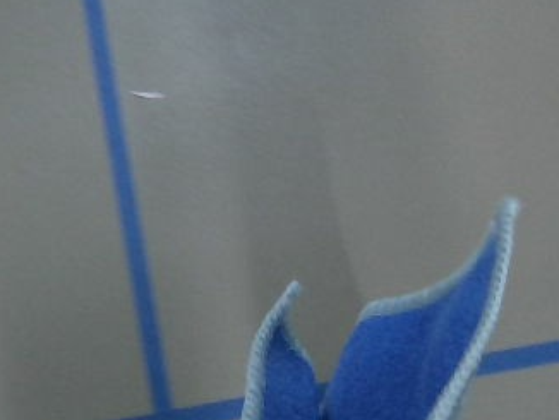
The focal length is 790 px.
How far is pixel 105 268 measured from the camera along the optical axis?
39.5cm

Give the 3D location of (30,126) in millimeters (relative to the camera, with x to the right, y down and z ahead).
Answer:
(-130, -44, 408)

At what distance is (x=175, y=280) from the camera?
1.287ft

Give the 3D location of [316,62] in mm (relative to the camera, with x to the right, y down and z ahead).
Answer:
(18, -75, 406)

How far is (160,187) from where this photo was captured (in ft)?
1.311

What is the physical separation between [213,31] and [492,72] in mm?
142

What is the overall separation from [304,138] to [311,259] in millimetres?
61

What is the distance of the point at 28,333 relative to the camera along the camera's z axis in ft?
1.284

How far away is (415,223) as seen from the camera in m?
0.391

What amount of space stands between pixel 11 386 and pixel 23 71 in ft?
0.536

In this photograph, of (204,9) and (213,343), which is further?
(204,9)

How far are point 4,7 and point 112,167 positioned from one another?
0.107m

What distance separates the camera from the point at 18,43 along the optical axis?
0.415 metres

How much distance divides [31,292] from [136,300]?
5.4 cm

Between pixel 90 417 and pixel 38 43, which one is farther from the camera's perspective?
pixel 38 43

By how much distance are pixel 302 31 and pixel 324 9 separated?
1.6 centimetres

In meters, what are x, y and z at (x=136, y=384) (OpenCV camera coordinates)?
(-0.070, 0.086, 0.385)

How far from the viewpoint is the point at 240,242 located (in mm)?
394

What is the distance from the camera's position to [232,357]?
38.5 cm

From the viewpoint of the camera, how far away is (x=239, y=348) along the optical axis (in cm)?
38.6
